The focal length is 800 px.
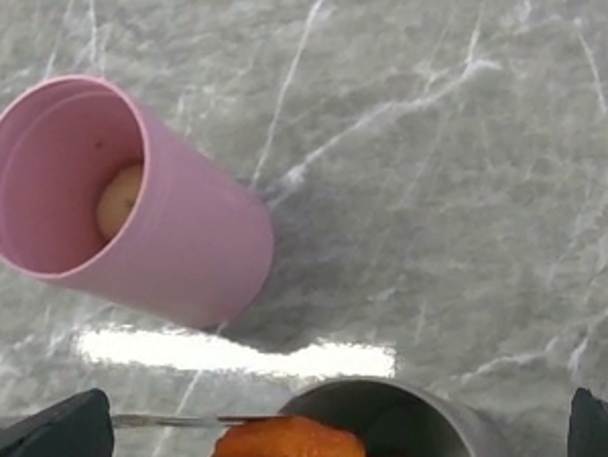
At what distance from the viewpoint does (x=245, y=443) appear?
0.262 metres

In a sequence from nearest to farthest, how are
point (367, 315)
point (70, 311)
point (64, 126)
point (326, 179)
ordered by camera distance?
point (64, 126)
point (367, 315)
point (326, 179)
point (70, 311)

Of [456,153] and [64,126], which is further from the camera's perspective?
[456,153]

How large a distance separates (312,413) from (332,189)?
0.197m

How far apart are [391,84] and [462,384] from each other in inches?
8.02

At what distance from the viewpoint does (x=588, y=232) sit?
0.467m

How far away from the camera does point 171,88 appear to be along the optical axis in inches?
23.43

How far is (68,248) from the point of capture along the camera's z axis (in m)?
0.485

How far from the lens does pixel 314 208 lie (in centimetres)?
53.2

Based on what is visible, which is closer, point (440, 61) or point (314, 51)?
point (440, 61)

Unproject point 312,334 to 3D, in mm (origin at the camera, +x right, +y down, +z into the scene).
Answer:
(5, 68, 508)

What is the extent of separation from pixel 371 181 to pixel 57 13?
0.975ft

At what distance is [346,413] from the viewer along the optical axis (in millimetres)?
405

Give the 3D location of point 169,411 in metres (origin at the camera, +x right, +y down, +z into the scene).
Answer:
(-0.089, 0.121, 0.527)

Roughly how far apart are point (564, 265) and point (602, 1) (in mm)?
171

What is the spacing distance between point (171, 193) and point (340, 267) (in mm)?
142

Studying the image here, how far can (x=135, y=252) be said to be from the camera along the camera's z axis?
15.93 inches

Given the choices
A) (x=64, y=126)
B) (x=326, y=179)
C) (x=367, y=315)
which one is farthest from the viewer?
(x=326, y=179)

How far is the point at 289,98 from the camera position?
0.560 meters

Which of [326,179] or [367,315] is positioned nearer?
[367,315]

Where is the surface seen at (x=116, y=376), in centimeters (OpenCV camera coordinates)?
(-12.7, 10.2, 54.8)

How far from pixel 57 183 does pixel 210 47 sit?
16.8 cm

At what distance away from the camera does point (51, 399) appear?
22.04 inches
